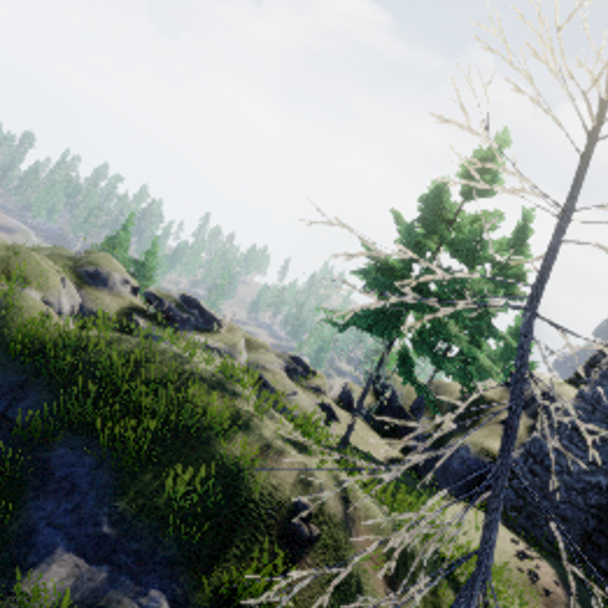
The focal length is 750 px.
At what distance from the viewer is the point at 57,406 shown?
13.3 meters

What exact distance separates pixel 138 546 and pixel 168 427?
2.66 meters

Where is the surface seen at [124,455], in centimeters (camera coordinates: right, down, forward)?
(-288, 225, 1206)

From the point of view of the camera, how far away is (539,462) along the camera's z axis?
93.7ft

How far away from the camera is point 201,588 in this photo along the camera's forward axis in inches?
412

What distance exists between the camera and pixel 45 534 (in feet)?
35.0

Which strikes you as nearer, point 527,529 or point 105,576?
point 105,576

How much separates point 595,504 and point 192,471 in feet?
65.2

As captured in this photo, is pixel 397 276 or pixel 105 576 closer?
pixel 105 576

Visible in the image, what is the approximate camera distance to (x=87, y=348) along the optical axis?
1508 centimetres

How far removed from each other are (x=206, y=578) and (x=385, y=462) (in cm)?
2143

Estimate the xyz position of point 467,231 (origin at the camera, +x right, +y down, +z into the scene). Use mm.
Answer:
(5455, -2746, 26852)

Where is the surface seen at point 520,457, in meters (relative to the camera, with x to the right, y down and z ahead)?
(7.29, 4.95, 29.20)

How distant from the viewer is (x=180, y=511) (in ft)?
37.3

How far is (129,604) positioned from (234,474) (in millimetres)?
2823

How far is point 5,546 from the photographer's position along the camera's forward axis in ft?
34.4

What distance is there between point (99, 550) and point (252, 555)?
213 cm

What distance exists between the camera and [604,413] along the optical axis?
28.2m

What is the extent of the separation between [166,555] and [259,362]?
18644 millimetres

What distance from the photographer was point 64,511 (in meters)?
11.0
